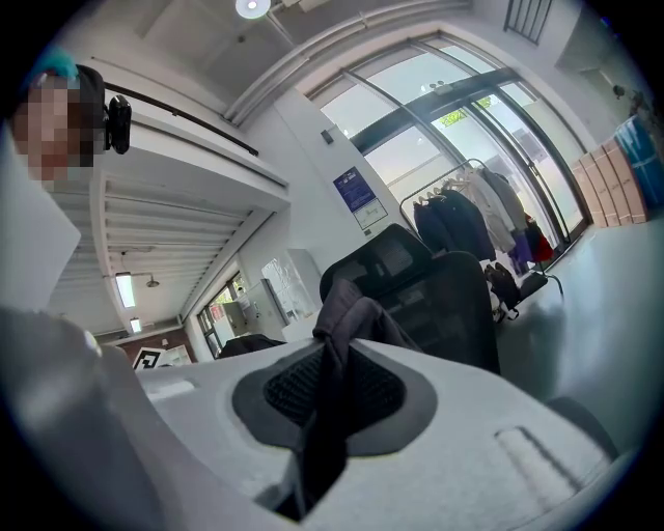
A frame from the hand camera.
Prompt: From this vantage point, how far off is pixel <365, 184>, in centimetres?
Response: 152.2 cm

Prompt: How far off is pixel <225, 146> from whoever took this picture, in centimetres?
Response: 111.3 cm

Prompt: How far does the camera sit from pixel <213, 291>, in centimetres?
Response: 300.8 cm

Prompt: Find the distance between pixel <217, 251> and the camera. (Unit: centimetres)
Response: 239.4 cm

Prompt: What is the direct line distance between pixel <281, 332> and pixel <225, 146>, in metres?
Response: 1.903 m

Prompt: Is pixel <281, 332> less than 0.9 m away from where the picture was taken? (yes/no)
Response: no

